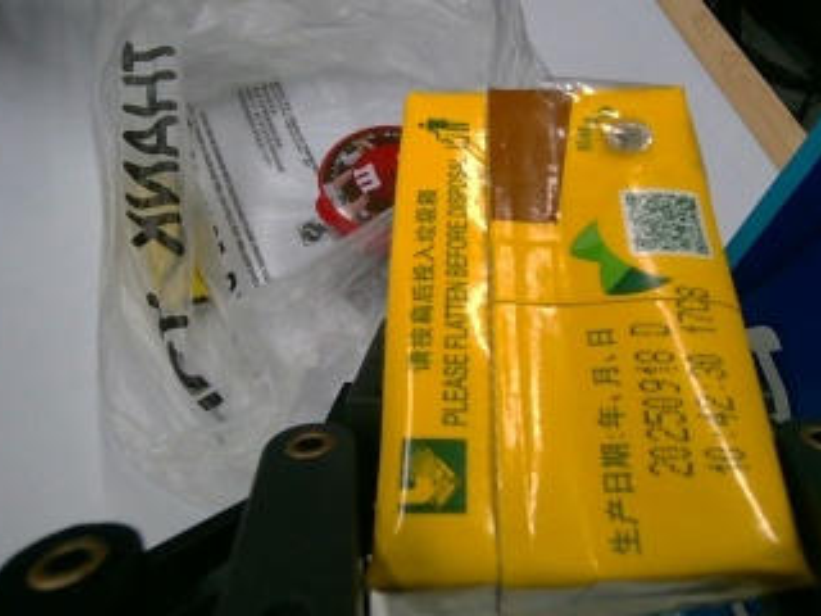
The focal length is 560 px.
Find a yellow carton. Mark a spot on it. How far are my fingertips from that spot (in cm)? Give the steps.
Where the fingertips would meet: pixel (528, 350), depth ≈ 11.2 cm
Yellow carton: pixel (581, 483), depth ≈ 6.7 cm
Forward = object depth - fingertip depth = 6.7 - 11.2 = -4.5 cm
Right of the fingertips ≈ 0.3 cm
Down from the fingertips ≈ 1.3 cm
Straight-line distance = √(forward² + right² + down²) = √((-4.5)² + 0.3² + 1.3²) = 4.7 cm
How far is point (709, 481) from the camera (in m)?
0.07
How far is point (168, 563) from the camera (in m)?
0.06
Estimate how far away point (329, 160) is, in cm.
25.9
